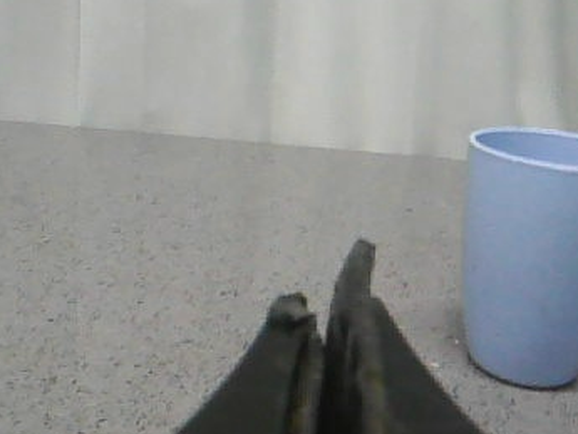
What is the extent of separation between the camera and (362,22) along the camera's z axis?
76.1 centimetres

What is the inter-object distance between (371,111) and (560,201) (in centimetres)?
46.7

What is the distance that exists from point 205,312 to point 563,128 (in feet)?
1.630

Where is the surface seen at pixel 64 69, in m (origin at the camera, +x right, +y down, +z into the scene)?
(-0.210, -0.139, 0.779)

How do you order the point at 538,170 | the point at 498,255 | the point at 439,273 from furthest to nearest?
the point at 439,273
the point at 498,255
the point at 538,170

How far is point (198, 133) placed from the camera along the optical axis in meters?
0.798

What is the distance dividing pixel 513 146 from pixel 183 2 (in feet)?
1.447

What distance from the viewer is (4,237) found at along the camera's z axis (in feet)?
1.674

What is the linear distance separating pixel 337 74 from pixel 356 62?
0.82 inches

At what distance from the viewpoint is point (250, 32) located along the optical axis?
76.5cm

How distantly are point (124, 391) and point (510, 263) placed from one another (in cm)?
17.1

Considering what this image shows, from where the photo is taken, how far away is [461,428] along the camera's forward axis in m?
0.085

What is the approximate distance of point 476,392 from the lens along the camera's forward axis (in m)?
0.369

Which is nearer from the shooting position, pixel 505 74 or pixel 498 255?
pixel 498 255

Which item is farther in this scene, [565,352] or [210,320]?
[210,320]

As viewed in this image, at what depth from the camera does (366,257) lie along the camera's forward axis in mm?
154

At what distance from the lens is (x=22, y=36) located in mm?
769

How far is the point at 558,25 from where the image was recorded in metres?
0.755

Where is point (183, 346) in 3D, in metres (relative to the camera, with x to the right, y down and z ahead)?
(-0.049, 0.060, 0.392)

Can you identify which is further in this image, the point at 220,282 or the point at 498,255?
the point at 220,282

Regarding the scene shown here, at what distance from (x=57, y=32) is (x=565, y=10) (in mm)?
473

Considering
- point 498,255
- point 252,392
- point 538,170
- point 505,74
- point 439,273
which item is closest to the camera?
point 252,392

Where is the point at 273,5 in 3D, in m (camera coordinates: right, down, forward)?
(-0.014, -0.197, 0.758)
